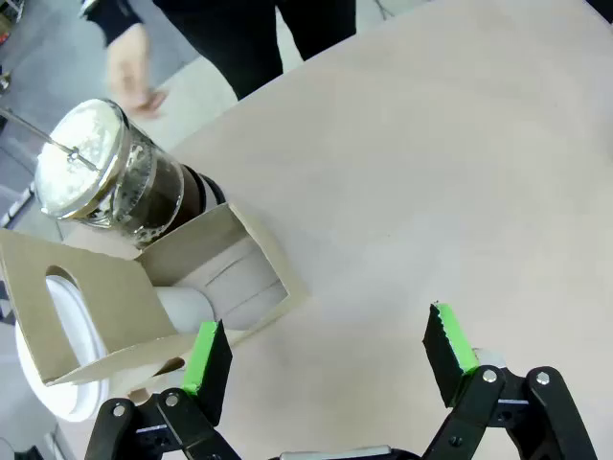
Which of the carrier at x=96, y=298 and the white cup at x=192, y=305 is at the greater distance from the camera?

white cup

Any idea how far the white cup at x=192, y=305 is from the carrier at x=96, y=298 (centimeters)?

13.2

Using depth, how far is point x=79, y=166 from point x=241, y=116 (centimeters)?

21.3

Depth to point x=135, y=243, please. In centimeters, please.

27.7

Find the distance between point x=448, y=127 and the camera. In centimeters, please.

33.1

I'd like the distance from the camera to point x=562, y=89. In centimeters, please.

31.7

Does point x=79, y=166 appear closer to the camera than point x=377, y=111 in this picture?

yes

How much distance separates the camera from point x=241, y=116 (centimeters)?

37.2

